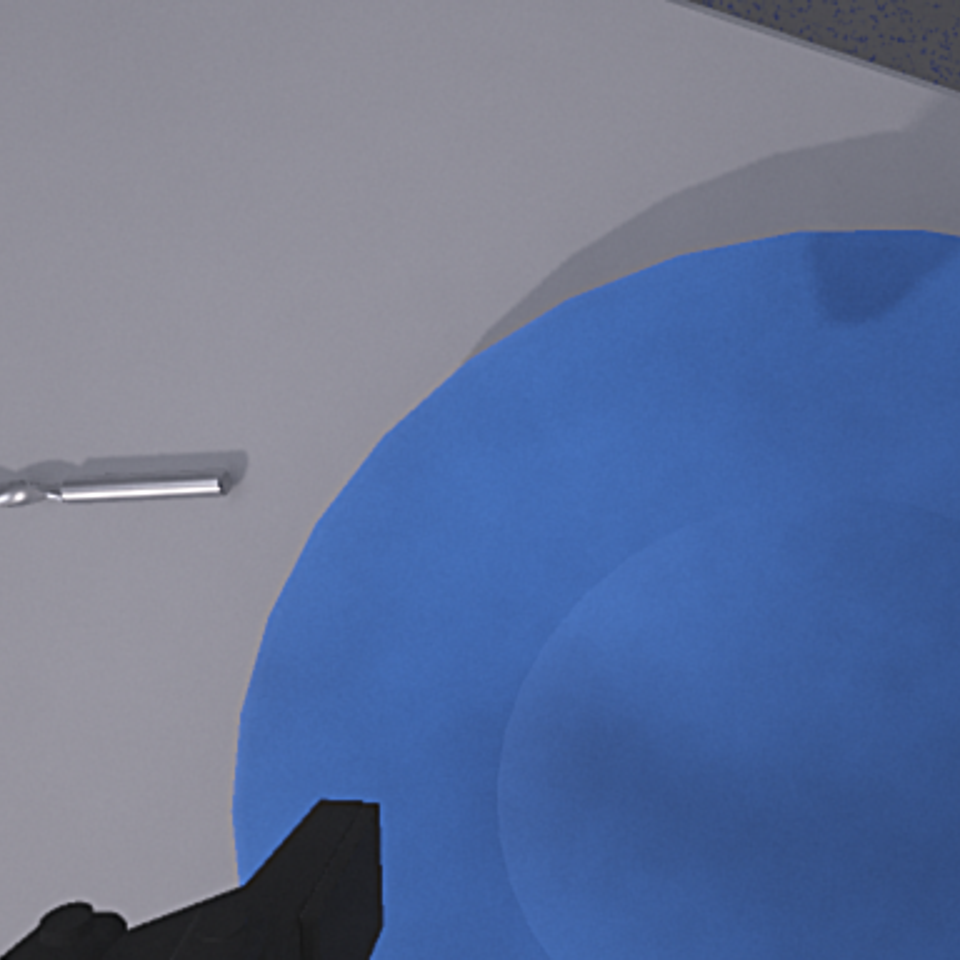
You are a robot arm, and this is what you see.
Q1. Hey, is the hand aimed at pixel <806, 791> to within about 3 centimeters?
A1. no

Q2. What is the Euclidean distance from the gripper fingertips to the plate at <773, 613>?
A2. ~10 centimeters

Q3. I need the distance from the fingertips to the drill bit at <103, 488>.
A3. ~16 centimeters

